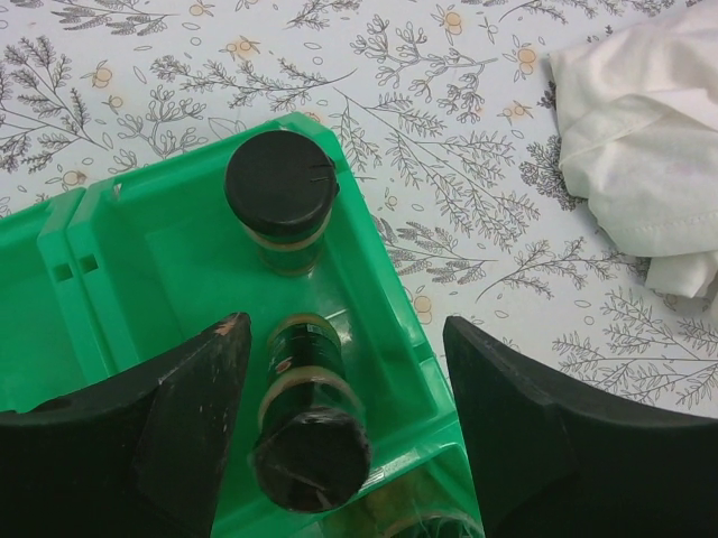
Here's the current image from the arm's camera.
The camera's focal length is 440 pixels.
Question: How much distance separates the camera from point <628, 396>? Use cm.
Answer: 27.4 centimeters.

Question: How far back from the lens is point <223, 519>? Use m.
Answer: 0.166 meters.

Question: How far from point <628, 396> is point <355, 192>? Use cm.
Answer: 22.2 centimeters.

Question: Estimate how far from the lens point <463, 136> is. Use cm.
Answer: 29.1 centimeters.

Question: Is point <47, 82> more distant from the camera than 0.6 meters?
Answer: No.

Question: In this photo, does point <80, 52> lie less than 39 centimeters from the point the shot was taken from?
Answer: Yes.

